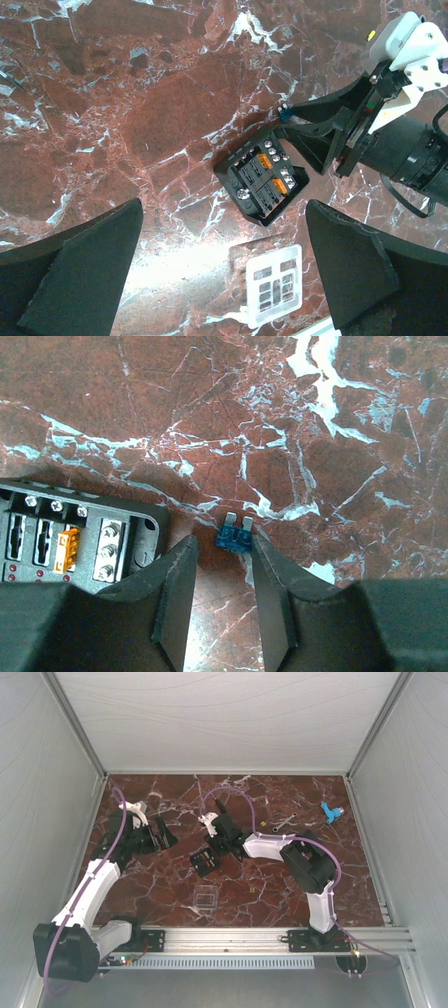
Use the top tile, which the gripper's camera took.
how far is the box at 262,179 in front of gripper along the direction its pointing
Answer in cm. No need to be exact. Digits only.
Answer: 10
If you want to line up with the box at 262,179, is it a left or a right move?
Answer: right
